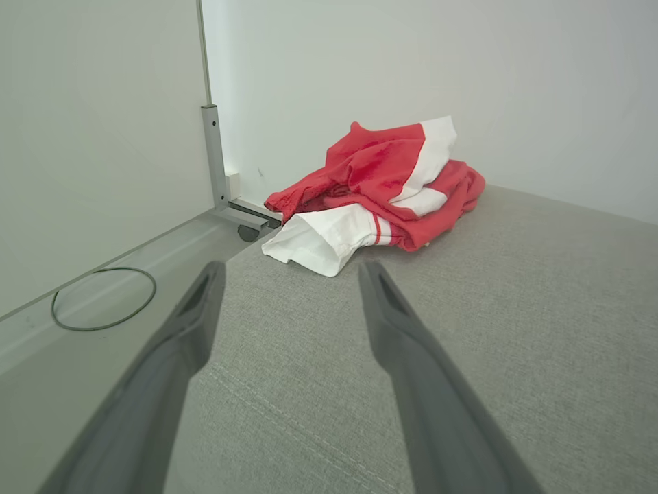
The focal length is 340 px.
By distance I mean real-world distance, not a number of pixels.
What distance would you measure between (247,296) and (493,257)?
0.797 feet

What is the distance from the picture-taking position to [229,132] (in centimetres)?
100.3

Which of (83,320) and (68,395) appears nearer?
(68,395)

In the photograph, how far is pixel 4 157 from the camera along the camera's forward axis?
0.485 metres

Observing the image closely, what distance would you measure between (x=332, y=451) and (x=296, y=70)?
0.838 metres

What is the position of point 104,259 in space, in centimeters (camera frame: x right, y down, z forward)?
(-51.5, 2.7, 69.7)

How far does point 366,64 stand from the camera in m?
0.741

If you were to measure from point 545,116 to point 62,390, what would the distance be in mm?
999

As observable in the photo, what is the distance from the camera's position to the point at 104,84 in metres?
0.610

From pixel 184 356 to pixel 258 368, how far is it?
0.616 ft

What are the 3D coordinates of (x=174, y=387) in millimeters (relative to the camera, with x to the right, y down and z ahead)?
(-34, 31, 67)

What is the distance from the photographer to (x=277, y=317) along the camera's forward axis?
282 mm

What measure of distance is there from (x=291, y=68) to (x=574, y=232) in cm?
70.8

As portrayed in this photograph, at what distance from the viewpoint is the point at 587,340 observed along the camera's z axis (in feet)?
0.856

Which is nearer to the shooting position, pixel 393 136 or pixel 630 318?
pixel 630 318

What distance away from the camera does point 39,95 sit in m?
0.512

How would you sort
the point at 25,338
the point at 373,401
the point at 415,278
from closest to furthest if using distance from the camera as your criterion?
1. the point at 373,401
2. the point at 415,278
3. the point at 25,338

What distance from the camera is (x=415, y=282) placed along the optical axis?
0.310 m

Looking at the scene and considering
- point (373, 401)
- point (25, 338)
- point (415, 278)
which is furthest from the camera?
point (25, 338)

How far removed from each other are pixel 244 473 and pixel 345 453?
6.5 centimetres

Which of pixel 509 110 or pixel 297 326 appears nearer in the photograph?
pixel 297 326

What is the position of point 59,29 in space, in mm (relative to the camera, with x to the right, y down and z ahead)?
(-467, -382, 516)

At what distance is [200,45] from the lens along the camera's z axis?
2.605 feet
